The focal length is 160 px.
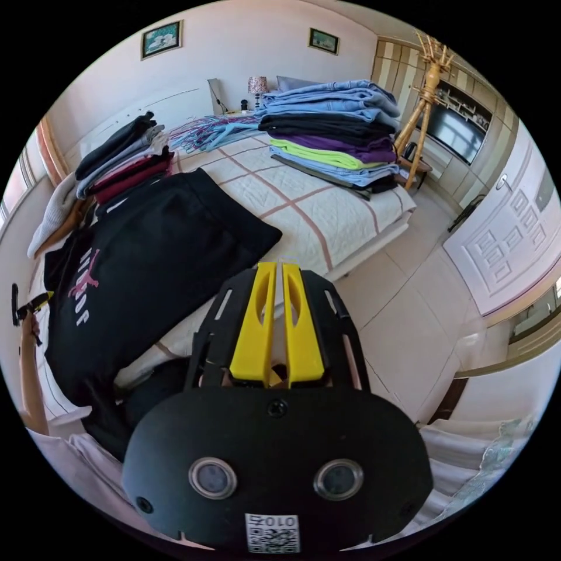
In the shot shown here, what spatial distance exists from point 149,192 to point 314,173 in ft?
1.29

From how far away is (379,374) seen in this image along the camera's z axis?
23.01 inches

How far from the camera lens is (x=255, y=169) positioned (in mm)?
345

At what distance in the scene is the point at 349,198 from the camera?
297 millimetres

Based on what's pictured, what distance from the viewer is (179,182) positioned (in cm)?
29.1

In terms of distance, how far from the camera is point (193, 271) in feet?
0.68

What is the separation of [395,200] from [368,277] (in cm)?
51.1

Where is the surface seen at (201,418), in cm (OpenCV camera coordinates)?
(-2.6, 4.3, 4.0)

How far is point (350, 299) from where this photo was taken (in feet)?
2.40

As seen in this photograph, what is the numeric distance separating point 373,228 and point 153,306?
1.369ft

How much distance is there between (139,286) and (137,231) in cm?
12.9

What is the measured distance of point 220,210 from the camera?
0.26 m

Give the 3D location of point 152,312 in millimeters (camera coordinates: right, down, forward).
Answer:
(-175, 35, 182)

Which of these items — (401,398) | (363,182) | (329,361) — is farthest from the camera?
(401,398)

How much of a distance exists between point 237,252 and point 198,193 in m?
0.18

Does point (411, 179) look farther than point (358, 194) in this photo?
Yes

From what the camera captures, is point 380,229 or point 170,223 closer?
point 170,223

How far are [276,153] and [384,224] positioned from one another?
354mm

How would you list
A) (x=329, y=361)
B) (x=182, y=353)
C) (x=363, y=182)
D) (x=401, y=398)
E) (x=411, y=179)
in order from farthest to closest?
(x=411, y=179) → (x=401, y=398) → (x=363, y=182) → (x=182, y=353) → (x=329, y=361)

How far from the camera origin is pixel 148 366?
19.1 centimetres

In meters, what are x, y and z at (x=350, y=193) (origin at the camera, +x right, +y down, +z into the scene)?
(0.150, -0.200, 0.305)

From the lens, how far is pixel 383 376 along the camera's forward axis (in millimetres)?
580

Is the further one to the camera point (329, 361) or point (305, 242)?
point (305, 242)
